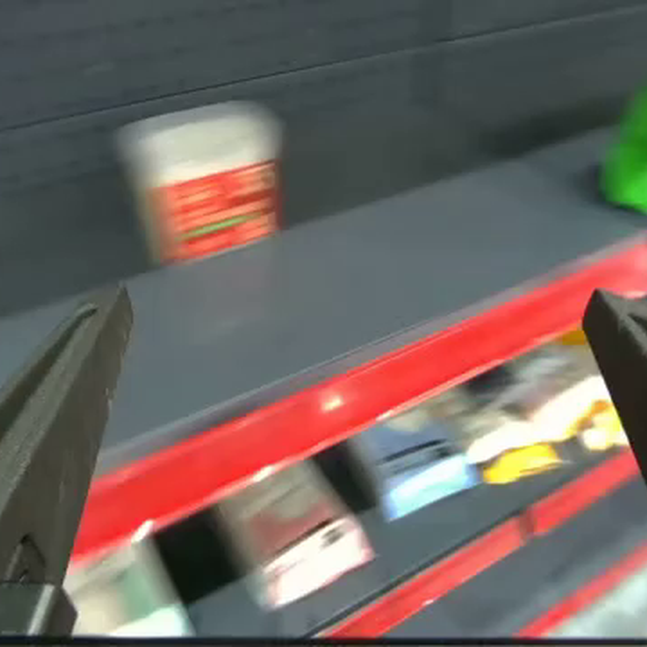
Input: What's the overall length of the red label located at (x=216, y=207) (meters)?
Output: Estimated 0.08 meters.
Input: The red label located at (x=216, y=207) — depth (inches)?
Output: Maybe 15 inches.
